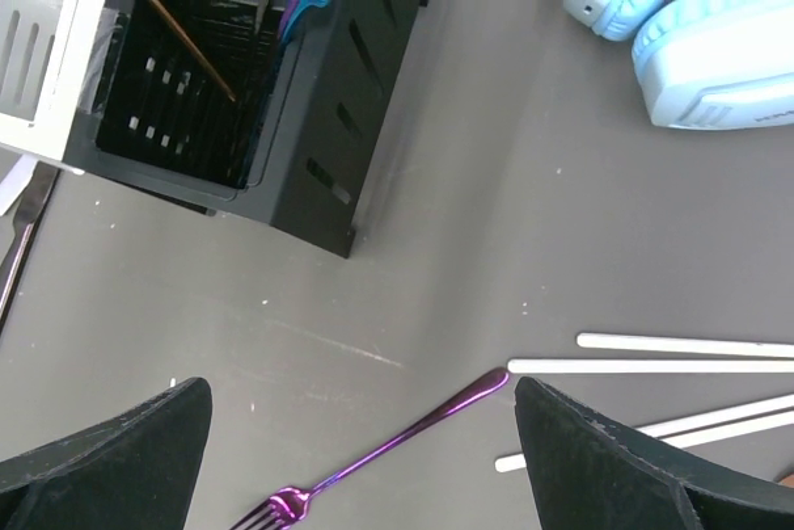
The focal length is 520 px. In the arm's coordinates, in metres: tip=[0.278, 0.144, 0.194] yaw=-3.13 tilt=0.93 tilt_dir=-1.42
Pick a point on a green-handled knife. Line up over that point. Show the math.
Green-handled knife: at (3, 197)
Going straight down, the gripper lands at: (418, 363)
Gap right in the image: about -0.312 m
Gap up in the image: about 0.120 m
Image right, in the arm's axes = (cos(yaw), sin(yaw)) = (cos(-3.13), sin(-3.13)) = (-1.000, -0.012)
Image up, in the arm's axes = (-sin(yaw), cos(yaw)) = (0.012, -1.000)
Move = gap right * image right + gap up * image up = -0.312 * (-1.000, -0.012) + 0.120 * (0.012, -1.000) = (0.313, -0.116) m
Target = tip + move = (0.278, 0.144) + (0.313, -0.116) = (0.591, 0.028) m
Length of the move = sqrt(0.313^2 + (-0.116)^2) = 0.334 m
Lined up already (within 0.02 m)? 0.334 >= 0.02, so no
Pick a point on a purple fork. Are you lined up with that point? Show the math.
Purple fork: at (283, 510)
Going straight down, the gripper lands at: (418, 363)
Gap right in the image: about -0.091 m
Gap up in the image: about -0.101 m
Image right, in the arm's axes = (cos(yaw), sin(yaw)) = (cos(-3.13), sin(-3.13)) = (-1.000, -0.012)
Image up, in the arm's axes = (-sin(yaw), cos(yaw)) = (0.012, -1.000)
Move = gap right * image right + gap up * image up = -0.091 * (-1.000, -0.012) + (-0.101) * (0.012, -1.000) = (0.090, 0.102) m
Target = tip + move = (0.278, 0.144) + (0.090, 0.102) = (0.368, 0.246) m
Length of the move = sqrt(0.090^2 + 0.102^2) = 0.136 m
Lined up (within 0.02 m)? 0.136 >= 0.02, so no
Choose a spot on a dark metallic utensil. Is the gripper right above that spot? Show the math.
Dark metallic utensil: at (38, 190)
Going straight down, the gripper lands at: (418, 363)
Gap right in the image: about -0.281 m
Gap up in the image: about 0.122 m
Image right, in the arm's axes = (cos(yaw), sin(yaw)) = (cos(-3.13), sin(-3.13)) = (-1.000, -0.012)
Image up, in the arm's axes = (-sin(yaw), cos(yaw)) = (0.012, -1.000)
Move = gap right * image right + gap up * image up = -0.281 * (-1.000, -0.012) + 0.122 * (0.012, -1.000) = (0.282, -0.119) m
Target = tip + move = (0.278, 0.144) + (0.282, -0.119) = (0.560, 0.025) m
Length of the move = sqrt(0.282^2 + (-0.119)^2) = 0.306 m
Lined up (within 0.02 m)? 0.306 >= 0.02, so no
